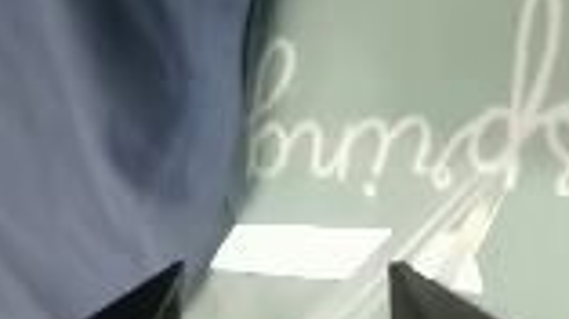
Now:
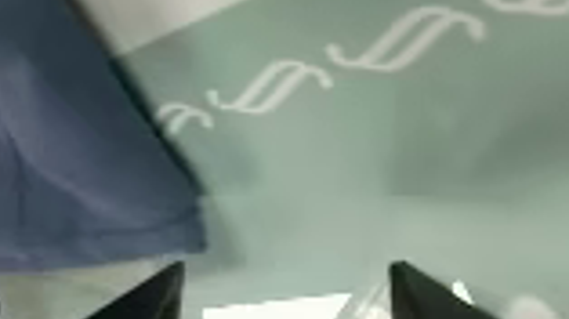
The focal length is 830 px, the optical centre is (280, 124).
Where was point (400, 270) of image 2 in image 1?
on the gripper
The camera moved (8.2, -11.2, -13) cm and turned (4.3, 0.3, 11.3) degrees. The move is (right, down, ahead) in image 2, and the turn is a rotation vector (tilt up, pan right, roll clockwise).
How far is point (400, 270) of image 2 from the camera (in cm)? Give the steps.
Match in image 1: it moves with the camera, so can't triangulate
Depth by eye ≈ 18.9 cm
